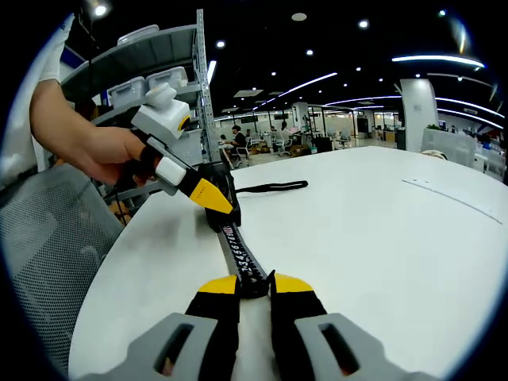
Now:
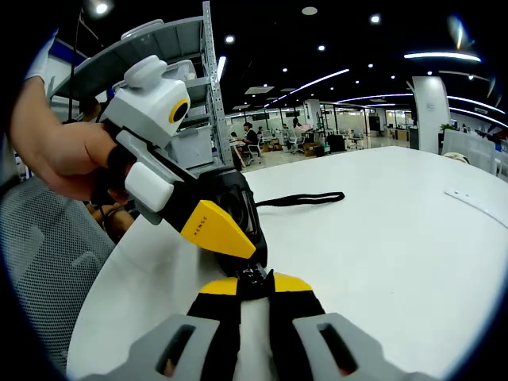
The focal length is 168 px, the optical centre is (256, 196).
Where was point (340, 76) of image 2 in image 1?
[328, 79]
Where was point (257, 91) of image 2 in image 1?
[246, 94]
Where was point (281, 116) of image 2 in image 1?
[269, 119]
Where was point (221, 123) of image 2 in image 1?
[210, 127]
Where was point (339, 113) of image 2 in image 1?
[327, 116]
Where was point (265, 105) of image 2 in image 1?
[254, 108]
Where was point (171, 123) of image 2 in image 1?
[178, 131]
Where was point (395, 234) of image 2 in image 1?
[340, 206]
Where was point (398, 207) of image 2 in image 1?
[350, 190]
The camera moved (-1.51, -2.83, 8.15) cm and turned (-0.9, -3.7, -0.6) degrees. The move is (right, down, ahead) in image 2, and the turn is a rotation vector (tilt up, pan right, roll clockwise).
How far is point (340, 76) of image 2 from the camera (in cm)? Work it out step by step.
Match in image 1: (328, 79)
Lens distortion: too large to triangulate
Depth by eye ≈ 370.0 cm
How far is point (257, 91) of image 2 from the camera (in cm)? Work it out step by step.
Match in image 1: (246, 94)
Lens distortion: too large to triangulate
Depth by eye ≈ 472.9 cm
